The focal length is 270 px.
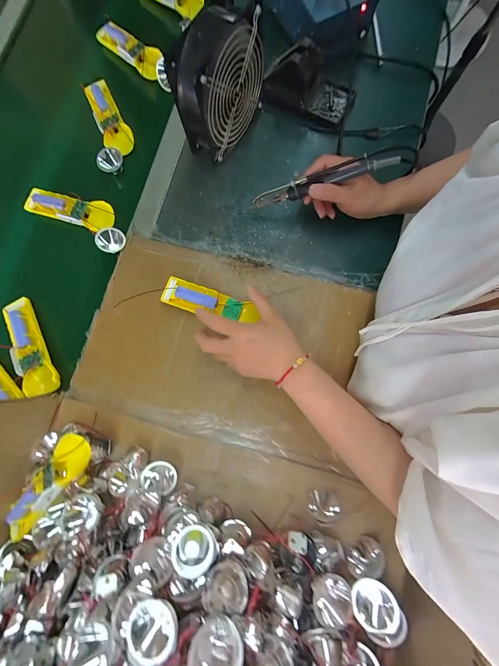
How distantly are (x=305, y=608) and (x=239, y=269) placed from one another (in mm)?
426

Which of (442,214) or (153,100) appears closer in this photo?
(442,214)

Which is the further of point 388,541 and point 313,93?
point 313,93

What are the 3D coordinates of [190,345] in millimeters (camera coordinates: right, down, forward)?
(-89, 18, 406)

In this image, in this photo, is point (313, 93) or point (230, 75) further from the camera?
point (313, 93)

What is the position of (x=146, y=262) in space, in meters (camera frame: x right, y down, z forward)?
(-0.165, -0.112, 0.426)

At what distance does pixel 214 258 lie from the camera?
1.406ft

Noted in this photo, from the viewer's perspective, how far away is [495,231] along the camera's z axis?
7.90 inches

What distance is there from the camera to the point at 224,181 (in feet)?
1.455

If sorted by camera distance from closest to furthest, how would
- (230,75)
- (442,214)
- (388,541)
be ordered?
1. (442,214)
2. (388,541)
3. (230,75)

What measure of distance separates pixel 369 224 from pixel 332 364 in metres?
0.227

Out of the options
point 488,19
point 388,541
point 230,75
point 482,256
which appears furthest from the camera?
point 488,19

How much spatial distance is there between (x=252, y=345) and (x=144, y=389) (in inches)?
7.45

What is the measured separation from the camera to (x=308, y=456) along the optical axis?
1.193ft

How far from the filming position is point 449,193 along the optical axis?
240 millimetres

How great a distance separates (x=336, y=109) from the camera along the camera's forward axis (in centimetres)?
42.2

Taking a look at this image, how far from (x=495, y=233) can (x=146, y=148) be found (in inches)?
19.71

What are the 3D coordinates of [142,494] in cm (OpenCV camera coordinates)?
(-13.3, 19.9, 33.0)

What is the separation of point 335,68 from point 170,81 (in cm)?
27.7

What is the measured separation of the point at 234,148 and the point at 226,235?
0.495 ft

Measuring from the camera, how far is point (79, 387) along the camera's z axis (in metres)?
0.397

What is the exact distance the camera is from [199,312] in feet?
1.137

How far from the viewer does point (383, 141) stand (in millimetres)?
417
